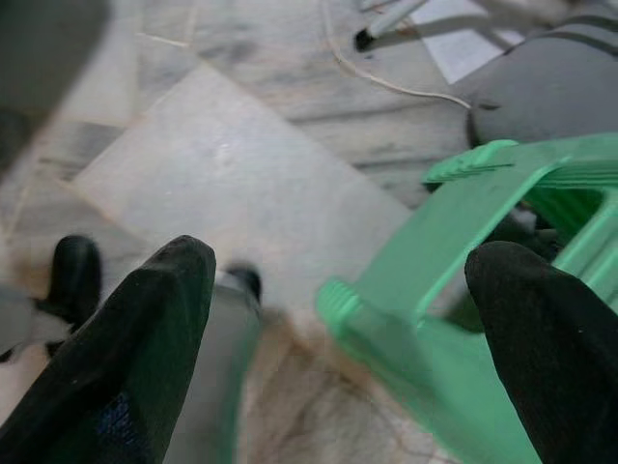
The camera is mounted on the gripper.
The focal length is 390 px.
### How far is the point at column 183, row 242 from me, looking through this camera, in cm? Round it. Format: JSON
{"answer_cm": 10}

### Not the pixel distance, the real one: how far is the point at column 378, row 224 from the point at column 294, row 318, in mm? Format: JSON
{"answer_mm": 212}

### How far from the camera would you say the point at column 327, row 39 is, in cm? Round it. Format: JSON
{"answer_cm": 66}

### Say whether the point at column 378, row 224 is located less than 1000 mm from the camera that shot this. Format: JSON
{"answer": true}

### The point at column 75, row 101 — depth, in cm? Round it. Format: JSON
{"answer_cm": 61}

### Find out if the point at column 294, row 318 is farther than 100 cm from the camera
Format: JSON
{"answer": false}

